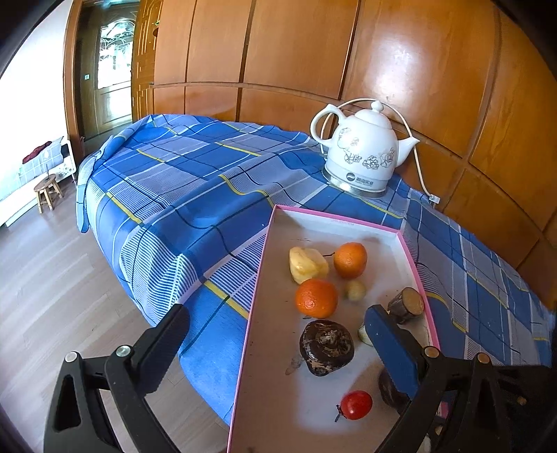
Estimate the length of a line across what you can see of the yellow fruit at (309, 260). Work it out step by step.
Actual size ≈ 3.7 cm
Opposite edges: (289, 267), (323, 257)
Size in the image = sqrt((323 - 289)^2 + (267 - 257)^2) = 35 px
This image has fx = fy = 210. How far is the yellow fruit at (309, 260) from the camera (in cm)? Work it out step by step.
Distance = focal length * actual size / size in the image = 210 * 3.7 / 35 = 22.2 cm
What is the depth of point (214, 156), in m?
0.449
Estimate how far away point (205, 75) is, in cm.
66.2
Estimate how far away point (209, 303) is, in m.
0.198
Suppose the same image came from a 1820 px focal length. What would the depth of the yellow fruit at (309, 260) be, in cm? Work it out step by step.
Distance = focal length * actual size / size in the image = 1820 * 3.7 / 35 = 192.4 cm
